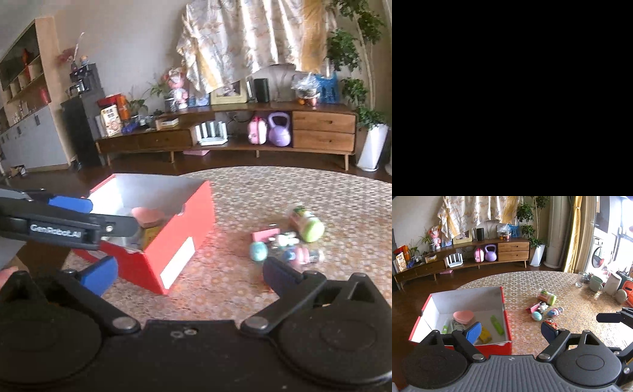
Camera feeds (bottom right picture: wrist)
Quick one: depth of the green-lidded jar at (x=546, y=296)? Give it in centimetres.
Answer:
44.8 centimetres
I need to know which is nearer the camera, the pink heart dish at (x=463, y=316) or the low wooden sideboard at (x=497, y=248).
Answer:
the pink heart dish
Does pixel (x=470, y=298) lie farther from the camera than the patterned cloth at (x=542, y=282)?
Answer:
no
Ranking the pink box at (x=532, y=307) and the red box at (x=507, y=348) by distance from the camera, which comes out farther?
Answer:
the pink box
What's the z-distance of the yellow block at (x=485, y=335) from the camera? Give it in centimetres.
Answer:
31.0 centimetres
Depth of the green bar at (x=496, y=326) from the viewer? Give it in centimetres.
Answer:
36.1 centimetres
